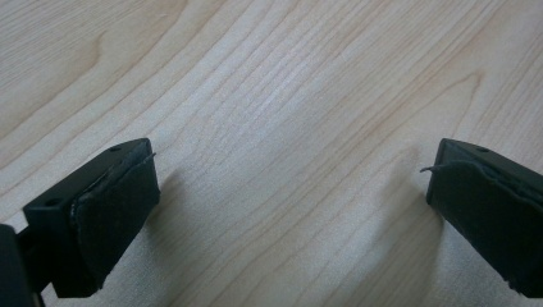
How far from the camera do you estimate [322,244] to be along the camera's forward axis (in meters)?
0.090

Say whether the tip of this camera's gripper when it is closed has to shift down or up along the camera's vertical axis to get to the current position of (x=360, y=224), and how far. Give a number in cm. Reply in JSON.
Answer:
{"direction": "down", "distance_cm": 2.2}

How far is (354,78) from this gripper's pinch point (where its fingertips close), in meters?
0.041

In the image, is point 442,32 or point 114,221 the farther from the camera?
point 442,32

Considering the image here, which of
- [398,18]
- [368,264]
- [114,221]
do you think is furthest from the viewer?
[398,18]

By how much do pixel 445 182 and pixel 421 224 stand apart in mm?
22

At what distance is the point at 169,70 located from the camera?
0.117 metres

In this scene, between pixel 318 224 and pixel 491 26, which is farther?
pixel 491 26

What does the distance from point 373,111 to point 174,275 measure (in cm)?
9.2

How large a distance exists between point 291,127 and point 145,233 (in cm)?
6.3

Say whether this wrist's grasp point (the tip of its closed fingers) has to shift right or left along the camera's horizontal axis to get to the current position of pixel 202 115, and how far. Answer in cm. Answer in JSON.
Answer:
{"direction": "left", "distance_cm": 3.7}

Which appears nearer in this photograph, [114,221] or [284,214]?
[114,221]

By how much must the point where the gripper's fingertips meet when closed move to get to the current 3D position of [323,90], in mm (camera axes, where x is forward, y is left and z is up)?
(2, -11, 28)

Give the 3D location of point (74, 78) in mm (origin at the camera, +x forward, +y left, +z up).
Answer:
(115, 82, 31)

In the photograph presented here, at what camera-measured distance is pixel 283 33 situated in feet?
0.410

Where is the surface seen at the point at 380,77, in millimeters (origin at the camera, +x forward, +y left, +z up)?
(116, -46, 32)

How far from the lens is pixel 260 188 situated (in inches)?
3.84

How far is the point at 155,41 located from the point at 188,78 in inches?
1.05

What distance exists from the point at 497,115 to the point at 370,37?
6.0 centimetres

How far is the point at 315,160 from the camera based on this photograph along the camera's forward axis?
0.101 meters

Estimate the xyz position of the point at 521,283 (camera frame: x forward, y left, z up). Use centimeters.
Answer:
(5.7, -5.2, -2.7)

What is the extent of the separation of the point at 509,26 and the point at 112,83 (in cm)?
17.9

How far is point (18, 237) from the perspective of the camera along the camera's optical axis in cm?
5.1

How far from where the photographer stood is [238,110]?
110 mm

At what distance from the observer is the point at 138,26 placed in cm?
12.7

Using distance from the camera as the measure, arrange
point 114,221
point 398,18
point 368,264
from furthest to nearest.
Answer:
point 398,18, point 368,264, point 114,221

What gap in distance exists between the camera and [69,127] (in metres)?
0.107
